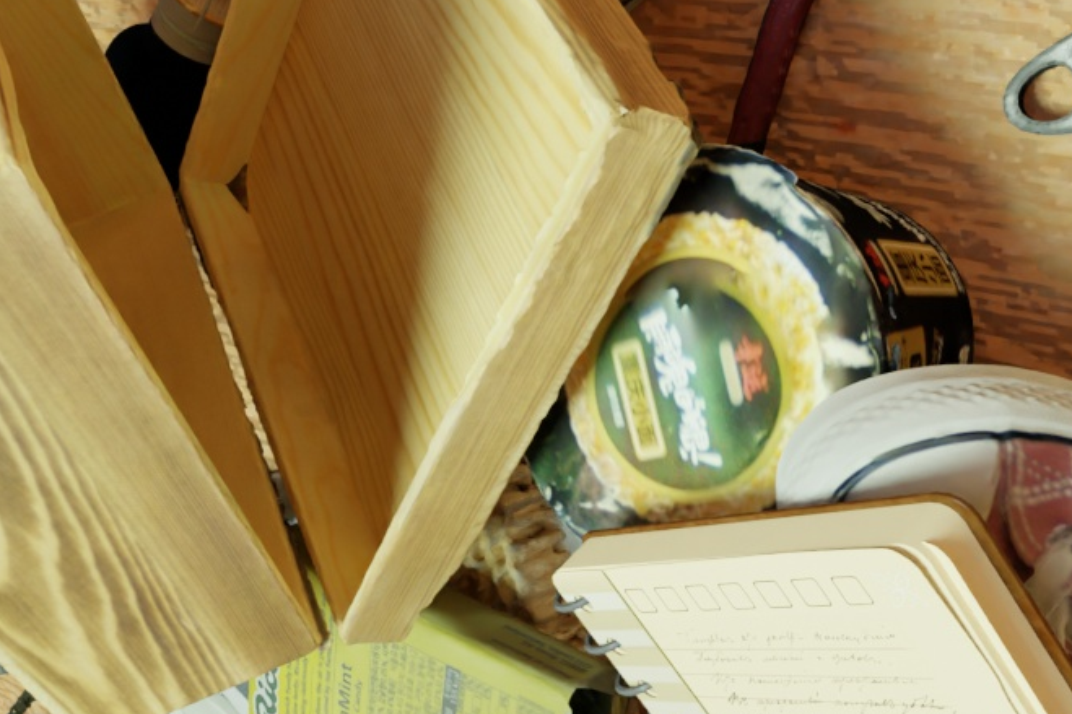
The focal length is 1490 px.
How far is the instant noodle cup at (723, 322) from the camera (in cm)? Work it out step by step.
Edges: (783, 165), (567, 543)
Actual size ≈ 14.5 cm
Size in the image = sqrt((783 - 567)^2 + (543 - 165)^2) = 435 px
Depth = focal length * actual size / size in the image = 1490 * 14.5 / 435 = 49.7 cm
